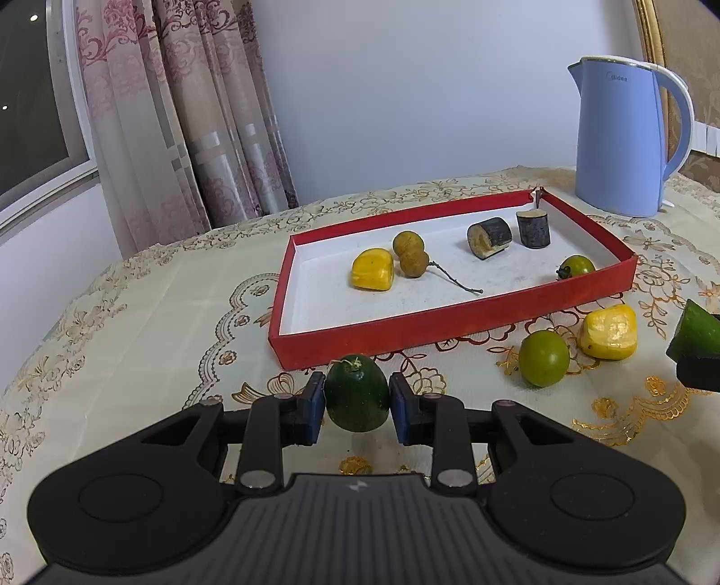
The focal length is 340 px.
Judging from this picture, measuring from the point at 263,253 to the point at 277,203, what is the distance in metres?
0.704

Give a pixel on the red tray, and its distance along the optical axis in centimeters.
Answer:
(450,321), 22.8 centimeters

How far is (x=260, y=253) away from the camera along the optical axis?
1.433ft

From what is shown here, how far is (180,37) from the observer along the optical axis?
1.862 ft

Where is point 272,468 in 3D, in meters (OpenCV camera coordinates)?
(-0.018, 0.037, 0.065)

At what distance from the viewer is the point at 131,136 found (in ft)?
1.988

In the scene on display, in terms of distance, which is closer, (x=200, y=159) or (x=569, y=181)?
(x=569, y=181)

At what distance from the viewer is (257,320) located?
31.1 cm

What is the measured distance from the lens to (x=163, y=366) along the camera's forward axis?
27.8 cm

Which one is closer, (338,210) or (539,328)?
(539,328)

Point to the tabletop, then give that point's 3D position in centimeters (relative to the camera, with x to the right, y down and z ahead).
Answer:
[134, 315], at (-29.5, 2.1, 37.4)

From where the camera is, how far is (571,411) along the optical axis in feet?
0.544

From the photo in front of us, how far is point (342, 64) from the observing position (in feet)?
3.143

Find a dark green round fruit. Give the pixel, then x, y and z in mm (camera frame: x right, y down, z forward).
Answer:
(357, 396), at (0, 38, 128)

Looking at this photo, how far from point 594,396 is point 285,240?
1.326 ft

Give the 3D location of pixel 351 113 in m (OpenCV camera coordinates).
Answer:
(-0.020, -0.655, 1.058)

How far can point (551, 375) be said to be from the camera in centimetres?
17.4

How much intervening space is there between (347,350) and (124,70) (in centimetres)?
84.3

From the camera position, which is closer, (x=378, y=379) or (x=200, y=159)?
(x=378, y=379)

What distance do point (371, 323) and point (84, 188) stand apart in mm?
934
